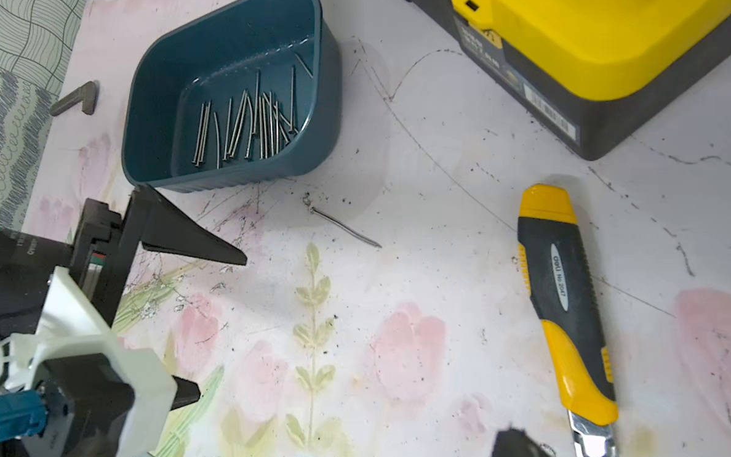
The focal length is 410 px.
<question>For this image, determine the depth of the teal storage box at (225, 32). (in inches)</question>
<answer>16.1 in.</answer>
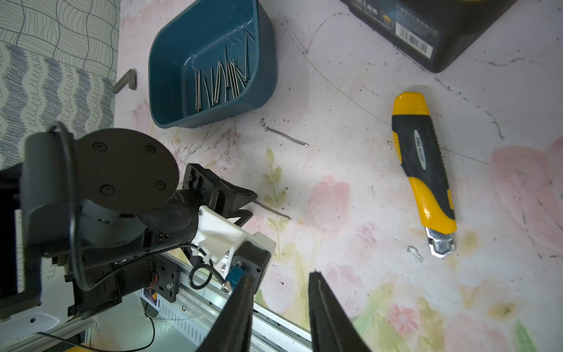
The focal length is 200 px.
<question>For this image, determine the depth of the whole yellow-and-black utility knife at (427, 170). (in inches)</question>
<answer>7.5 in.</answer>
